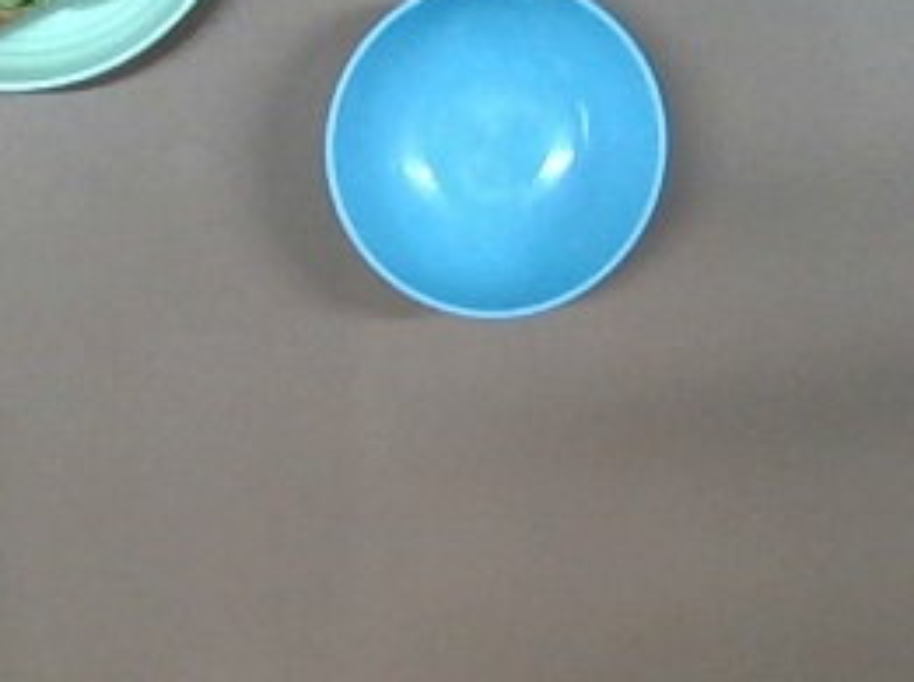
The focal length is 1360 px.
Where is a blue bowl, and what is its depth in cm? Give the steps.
Location: (499, 120)
Endpoints: (327, 145), (667, 145)
Size in the image = 667 − 327 = 340 px
Physical size ≈ 13.5 cm
Depth = focal length × physical size / size in the image = 1360 × 13.5 / 340 = 54.0 cm
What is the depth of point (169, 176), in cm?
59.3
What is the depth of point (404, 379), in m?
0.613
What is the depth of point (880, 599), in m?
0.635
